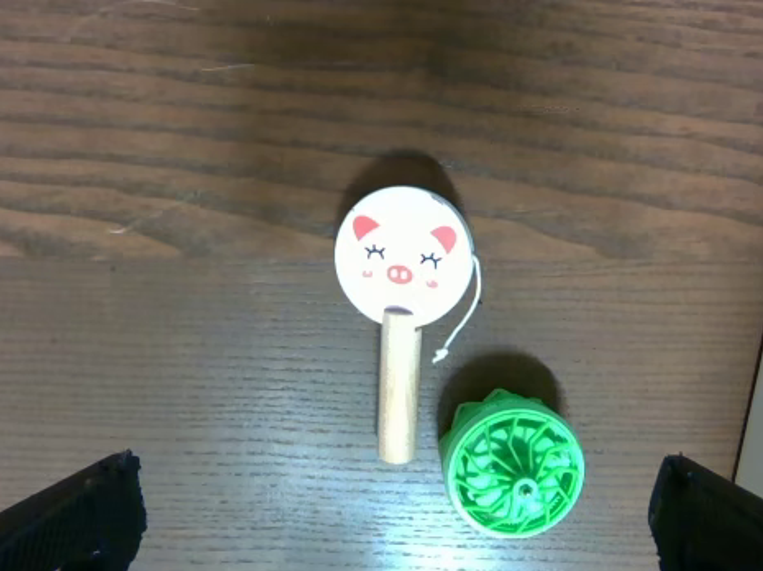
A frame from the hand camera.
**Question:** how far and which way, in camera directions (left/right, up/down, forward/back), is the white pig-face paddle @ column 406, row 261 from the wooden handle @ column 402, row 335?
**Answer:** 0.1 centimetres right / 2.6 centimetres up / 0.4 centimetres back

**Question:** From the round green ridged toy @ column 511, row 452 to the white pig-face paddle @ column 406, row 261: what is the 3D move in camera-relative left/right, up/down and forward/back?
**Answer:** 3.8 centimetres left / 6.8 centimetres up / 0.3 centimetres back

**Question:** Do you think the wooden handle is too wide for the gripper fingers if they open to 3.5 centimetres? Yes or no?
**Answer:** no

